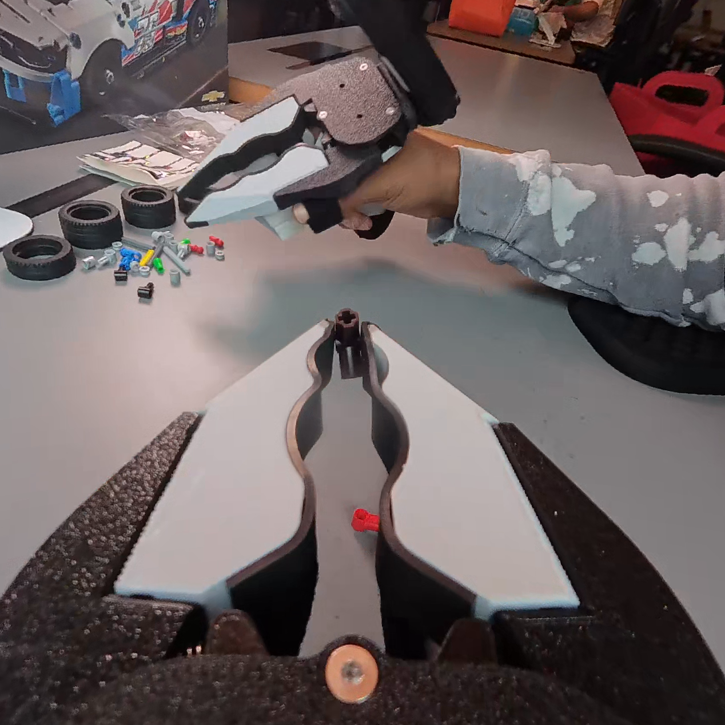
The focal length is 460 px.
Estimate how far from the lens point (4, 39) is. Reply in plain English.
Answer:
It's about 422 millimetres away.
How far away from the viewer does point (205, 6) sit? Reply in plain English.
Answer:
Looks like 580 millimetres.
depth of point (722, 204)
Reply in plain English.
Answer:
That's 344 millimetres.
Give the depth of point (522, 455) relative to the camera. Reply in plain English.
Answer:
Roughly 88 millimetres from the viewpoint.
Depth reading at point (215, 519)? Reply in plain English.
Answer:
Roughly 72 millimetres from the viewpoint.
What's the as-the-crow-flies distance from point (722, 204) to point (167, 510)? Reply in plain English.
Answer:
It comes to 420 millimetres.
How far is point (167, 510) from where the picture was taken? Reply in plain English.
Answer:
The camera is 74 millimetres from point (167, 510).
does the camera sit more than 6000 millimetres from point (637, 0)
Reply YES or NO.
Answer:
NO
